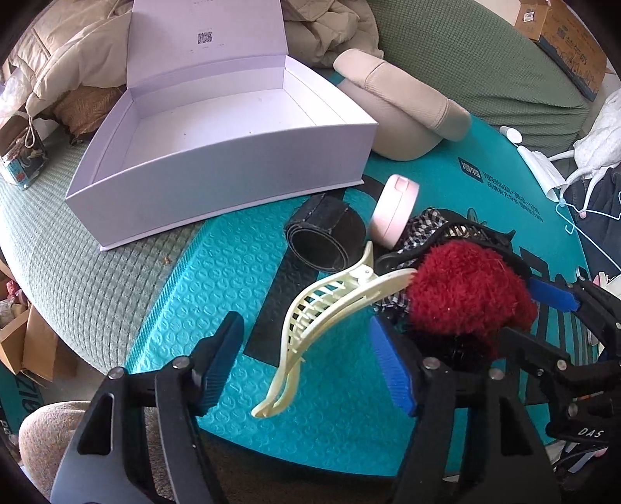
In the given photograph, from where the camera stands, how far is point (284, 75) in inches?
12.01

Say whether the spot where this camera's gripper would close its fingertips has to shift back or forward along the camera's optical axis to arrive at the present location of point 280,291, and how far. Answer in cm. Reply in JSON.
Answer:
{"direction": "forward", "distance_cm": 2.9}

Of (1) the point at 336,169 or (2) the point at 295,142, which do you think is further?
(1) the point at 336,169

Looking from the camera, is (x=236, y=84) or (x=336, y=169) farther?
(x=236, y=84)

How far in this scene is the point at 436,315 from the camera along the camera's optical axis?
0.110 m

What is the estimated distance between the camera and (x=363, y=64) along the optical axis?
0.714ft

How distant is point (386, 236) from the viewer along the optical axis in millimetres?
162

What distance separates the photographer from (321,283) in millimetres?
141

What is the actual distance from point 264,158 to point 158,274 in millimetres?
118

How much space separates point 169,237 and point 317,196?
0.124m

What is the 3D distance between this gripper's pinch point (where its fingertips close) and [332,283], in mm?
24

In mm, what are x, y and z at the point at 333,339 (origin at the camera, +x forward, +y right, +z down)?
(147, 17, 57)

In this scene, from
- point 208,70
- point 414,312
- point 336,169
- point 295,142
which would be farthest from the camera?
point 208,70

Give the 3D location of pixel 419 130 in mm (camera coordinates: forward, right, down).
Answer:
(241, 136, -147)

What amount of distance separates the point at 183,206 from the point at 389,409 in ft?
0.678

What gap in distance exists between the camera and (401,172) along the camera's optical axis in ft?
0.818

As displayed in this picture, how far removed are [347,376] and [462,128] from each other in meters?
0.328

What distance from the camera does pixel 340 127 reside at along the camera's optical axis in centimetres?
15.8

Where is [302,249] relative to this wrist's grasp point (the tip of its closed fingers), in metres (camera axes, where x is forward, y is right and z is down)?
(0.033, -0.003, -0.036)

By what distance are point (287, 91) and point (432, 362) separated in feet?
1.252

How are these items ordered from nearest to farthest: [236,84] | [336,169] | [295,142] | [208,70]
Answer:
[295,142] → [336,169] → [208,70] → [236,84]

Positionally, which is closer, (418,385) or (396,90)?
(418,385)

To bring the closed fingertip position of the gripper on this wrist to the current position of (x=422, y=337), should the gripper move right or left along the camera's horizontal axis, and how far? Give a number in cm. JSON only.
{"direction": "right", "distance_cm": 6.9}

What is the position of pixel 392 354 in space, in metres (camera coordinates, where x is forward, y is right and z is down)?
(0.085, 0.034, 0.041)

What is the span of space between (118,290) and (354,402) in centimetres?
19.1

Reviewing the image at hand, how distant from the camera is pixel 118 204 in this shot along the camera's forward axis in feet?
0.433

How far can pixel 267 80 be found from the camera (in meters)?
0.305
